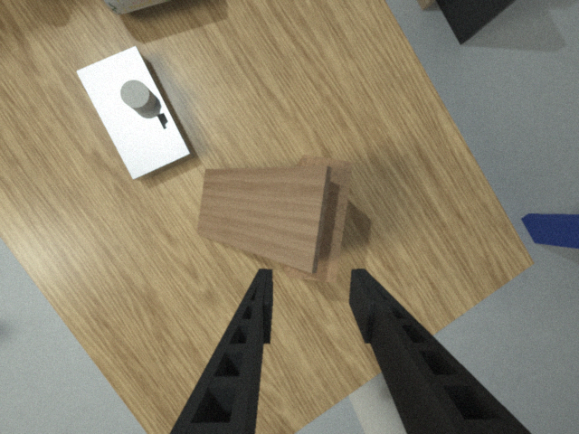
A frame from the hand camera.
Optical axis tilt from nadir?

Approx. 6 degrees.

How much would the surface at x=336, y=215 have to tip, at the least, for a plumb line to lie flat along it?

Approx. 90 degrees.

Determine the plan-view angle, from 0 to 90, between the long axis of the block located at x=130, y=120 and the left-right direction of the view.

Approx. 64 degrees.

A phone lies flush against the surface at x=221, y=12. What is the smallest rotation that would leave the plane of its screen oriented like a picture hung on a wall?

Approx. 90 degrees.

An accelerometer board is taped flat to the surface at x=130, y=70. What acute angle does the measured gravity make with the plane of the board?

Approx. 90 degrees.

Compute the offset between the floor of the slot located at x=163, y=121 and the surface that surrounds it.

Approx. 1.3 cm.

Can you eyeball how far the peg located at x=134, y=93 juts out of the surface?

Approx. 1.7 cm.

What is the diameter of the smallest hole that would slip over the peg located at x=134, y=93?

Approx. 3.1 cm.

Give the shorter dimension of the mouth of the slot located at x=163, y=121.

Approx. 1.0 cm.

